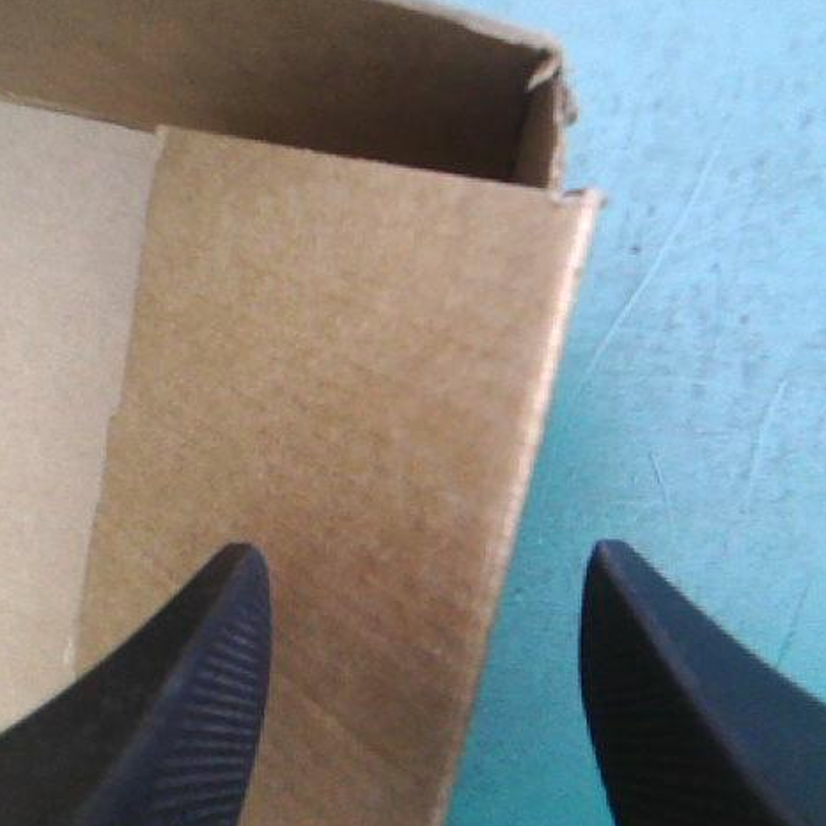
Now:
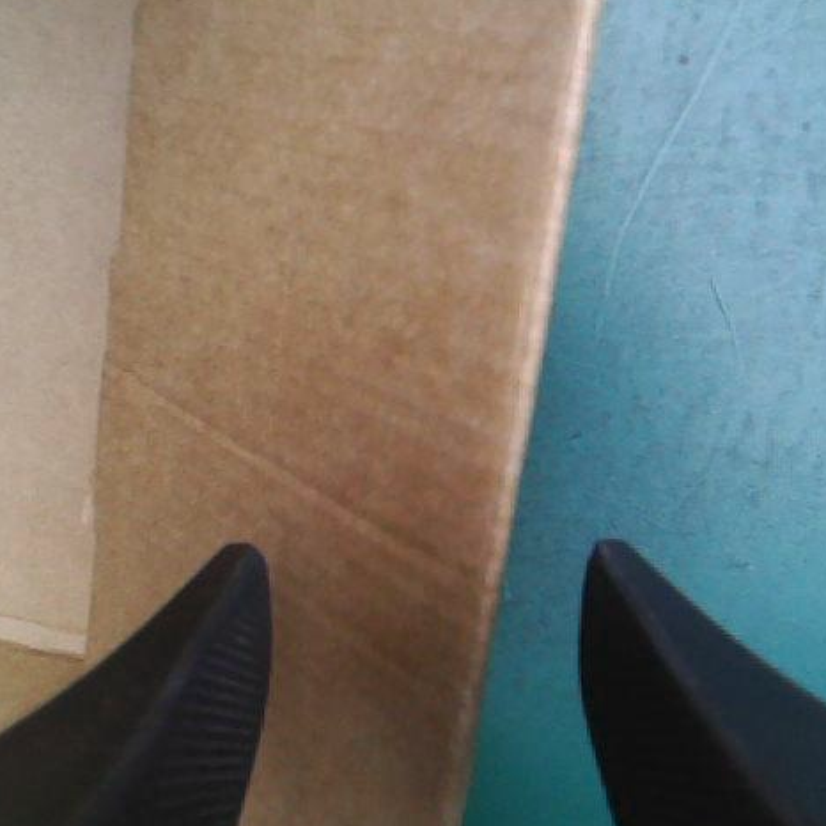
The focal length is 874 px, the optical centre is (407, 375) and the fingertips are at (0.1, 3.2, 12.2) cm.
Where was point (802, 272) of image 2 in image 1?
[732, 452]
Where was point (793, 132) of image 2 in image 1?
[732, 323]
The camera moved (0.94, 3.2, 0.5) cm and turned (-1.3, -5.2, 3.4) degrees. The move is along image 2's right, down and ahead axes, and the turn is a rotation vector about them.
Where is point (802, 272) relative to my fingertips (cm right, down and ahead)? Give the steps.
Match in image 1: (732, 452)
Lens distortion: small
Corrected for the turn = (732, 452) rotated by (1.3, 5.2, -3.4) degrees = (829, 412)
Disparity in y = 412 - 272 = 140 px
Pixels from centre = 412 - 375 = 37 px
Depth = (focal length · move down - pixels from centre · move ahead) / disparity = (874 · 3.2 - 37 · 0.5) / 140 = (2796.8 - 18.5) / 140 = 2778.3 / 140 = 19.8 cm
Right of the camera = (x - centre x) · depth / focal length = (802 - 407) · 19.8 / 874 = 8.9 cm
Down from the camera = (y - centre y) · depth / focal length = (272 - 375) · 19.8 / 874 = -2.3 cm
Offset = (right, down, depth) - fingertips = (8.9, -2.3, 19.8) - (0.1, 3.2, 12.2) = (8.8, -5.5, 7.6) cm
Between the fingers? no
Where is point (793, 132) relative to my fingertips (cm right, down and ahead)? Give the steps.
Match in image 1: (732, 323)
Lens distortion: small
Corrected for the turn = (732, 323) rotated by (1.3, 5.2, -3.4) degrees = (822, 278)
Disparity in y = 278 - 132 = 146 px
Pixels from centre = 278 - 375 = -97 px
Depth = (focal length · move down - pixels from centre · move ahead) / disparity = (874 · 3.2 - (-97) · 0.5) / 146 = (2796.8 - (-48.5)) / 146 = 2845.3 / 146 = 19.5 cm
Right of the camera = (x - centre x) · depth / focal length = (793 - 407) · 19.5 / 874 = 8.6 cm
Down from the camera = (y - centre y) · depth / focal length = (132 - 375) · 19.5 / 874 = -5.4 cm
Offset = (right, down, depth) - fingertips = (8.6, -5.4, 19.5) - (0.1, 3.2, 12.2) = (8.5, -8.6, 7.3) cm
Between the fingers? no
